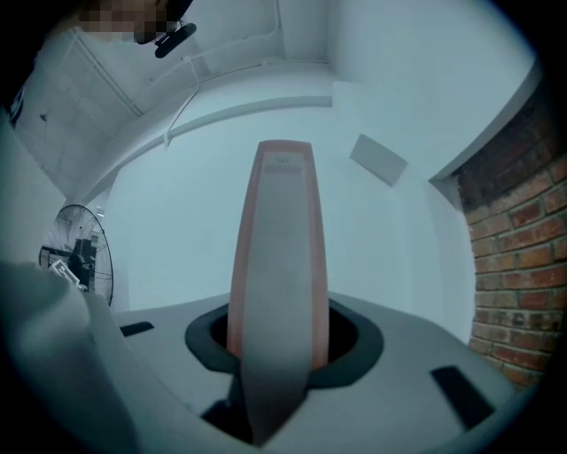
What is the distance between the camera and the spot at 223,178 in millimeters? A rough figure will do.
Answer:
590 millimetres
the spot at 343,232 or the spot at 210,210 nearer to camera
Answer:
the spot at 343,232
Tell me the distance from the camera to the spot at 379,208. Give it in millimeters. A rough figure will do.
Answer:
473 millimetres
How far back from the lens is the spot at 305,138 in millimeters? A rough figure will do.
Answer:
612 millimetres
Next, the distance between the spot at 343,232 and the spot at 339,288. Give it in millimeters. A rough figure will do.
Answer:
197 millimetres
Can you tell me which is farther away, the spot at 373,168 or the spot at 339,288?
Answer:
the spot at 373,168
I'd like to know the distance between the spot at 373,168 and the spot at 210,210. Give it in millimeters. A rough figure will do.
Answer:
742 millimetres
Estimate the real-world distance between the spot at 305,138 and the spot at 223,178. Give it in millimeters. A rough figure will do.
Answer:
452 millimetres
